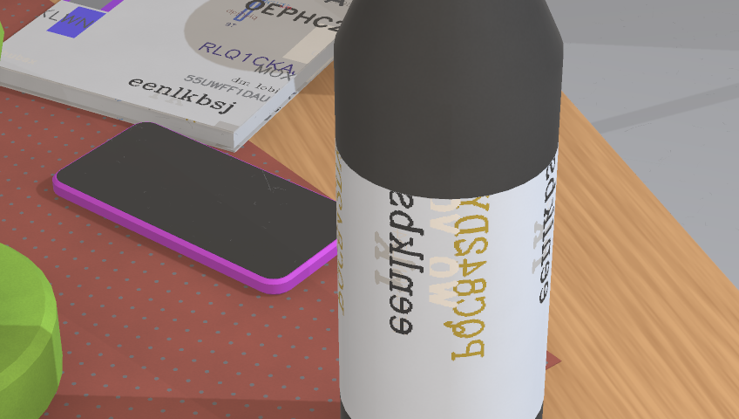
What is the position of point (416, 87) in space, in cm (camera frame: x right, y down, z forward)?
(1.5, -3.8, 61.2)

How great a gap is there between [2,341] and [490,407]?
0.656 ft

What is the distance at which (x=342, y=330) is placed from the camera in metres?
0.695

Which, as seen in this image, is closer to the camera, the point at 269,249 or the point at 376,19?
the point at 376,19

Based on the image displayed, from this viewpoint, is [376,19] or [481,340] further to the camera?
[481,340]

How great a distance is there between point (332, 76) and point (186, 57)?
75mm

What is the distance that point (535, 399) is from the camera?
27.70 inches

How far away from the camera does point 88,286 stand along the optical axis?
84.5cm

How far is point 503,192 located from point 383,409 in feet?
0.336

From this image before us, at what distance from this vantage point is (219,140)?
0.937 metres

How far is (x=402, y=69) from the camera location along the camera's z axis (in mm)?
612

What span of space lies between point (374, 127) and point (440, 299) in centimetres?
6.7

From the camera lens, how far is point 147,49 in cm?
99.3

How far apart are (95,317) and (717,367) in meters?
0.262

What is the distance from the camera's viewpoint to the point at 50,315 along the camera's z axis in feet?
2.540

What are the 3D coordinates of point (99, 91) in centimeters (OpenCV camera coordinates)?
(-13.3, -5.8, 95.9)

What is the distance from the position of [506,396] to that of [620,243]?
0.660 feet

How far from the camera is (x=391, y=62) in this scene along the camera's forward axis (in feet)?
2.014

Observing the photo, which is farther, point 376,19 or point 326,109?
point 326,109

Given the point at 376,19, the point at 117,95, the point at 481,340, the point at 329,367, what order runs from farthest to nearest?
the point at 117,95 > the point at 329,367 > the point at 481,340 > the point at 376,19

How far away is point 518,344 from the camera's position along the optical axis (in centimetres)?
67.7

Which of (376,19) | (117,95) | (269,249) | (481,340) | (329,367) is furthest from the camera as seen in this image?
(117,95)

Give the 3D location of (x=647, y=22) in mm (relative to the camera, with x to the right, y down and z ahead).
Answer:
(419, -282, 2928)
